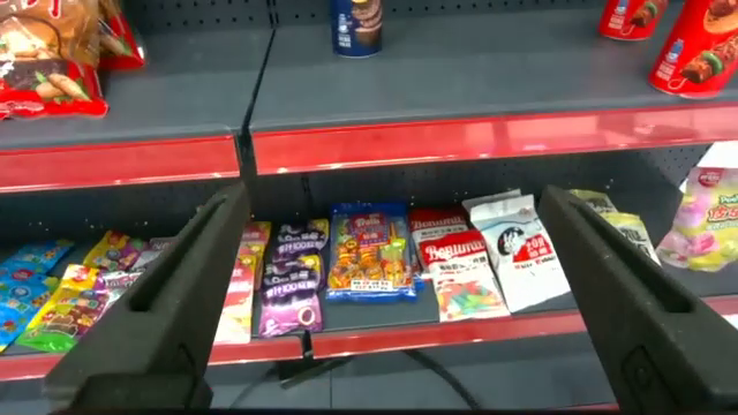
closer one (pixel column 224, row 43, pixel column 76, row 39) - Pixel column 76, row 39
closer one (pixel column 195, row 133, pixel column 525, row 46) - Pixel column 195, row 133
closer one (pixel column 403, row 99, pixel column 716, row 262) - Pixel column 403, row 99
